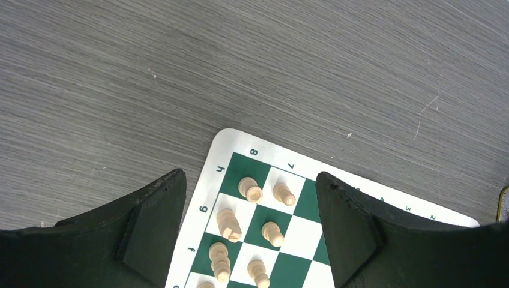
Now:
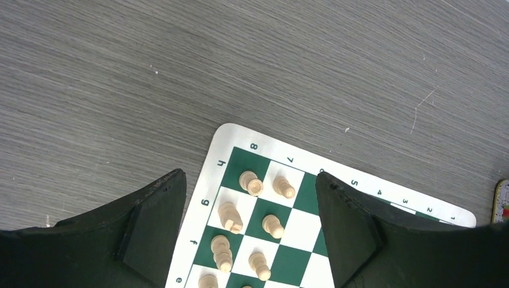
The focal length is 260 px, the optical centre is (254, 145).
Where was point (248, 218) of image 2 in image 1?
[247, 225]
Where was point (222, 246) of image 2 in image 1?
[221, 254]
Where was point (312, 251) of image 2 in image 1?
[312, 259]
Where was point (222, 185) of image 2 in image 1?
[221, 191]
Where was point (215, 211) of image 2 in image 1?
[214, 218]
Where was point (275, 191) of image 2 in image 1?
[275, 197]
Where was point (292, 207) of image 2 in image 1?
[292, 214]
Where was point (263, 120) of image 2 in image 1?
[264, 126]
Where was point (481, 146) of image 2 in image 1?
[486, 153]
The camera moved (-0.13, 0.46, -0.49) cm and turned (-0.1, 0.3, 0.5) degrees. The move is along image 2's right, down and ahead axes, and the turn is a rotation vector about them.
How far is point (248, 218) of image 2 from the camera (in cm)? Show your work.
In image 1: (247, 225)
Lens distortion: small
Corrected for the turn = (247, 225) rotated by (0.1, -0.3, -0.5) degrees = (246, 225)
Shift in y = 225 - 218 = 7 px, too small to triangulate
Depth by eye: about 24.0 cm
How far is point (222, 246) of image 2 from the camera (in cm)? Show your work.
In image 1: (221, 254)
Lens distortion: small
Corrected for the turn = (221, 254) rotated by (0.1, -0.3, -0.5) degrees = (221, 254)
Shift in y = 254 - 246 = 8 px, too small to triangulate
Depth by eye: about 22.0 cm
